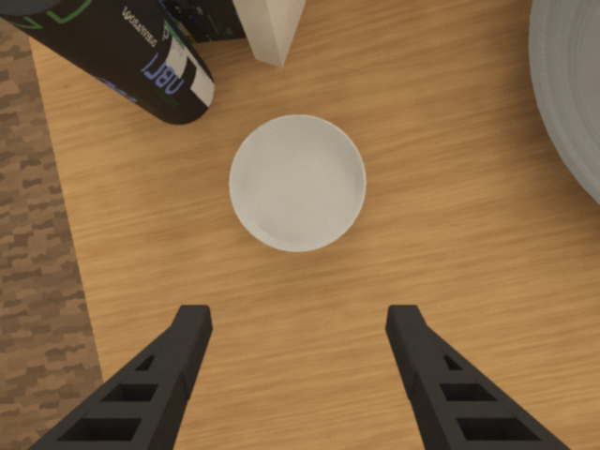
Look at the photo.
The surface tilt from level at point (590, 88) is 1°.
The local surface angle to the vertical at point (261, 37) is 0°.
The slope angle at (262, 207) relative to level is 0°.
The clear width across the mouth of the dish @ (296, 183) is 9 centimeters.
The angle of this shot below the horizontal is 86°.
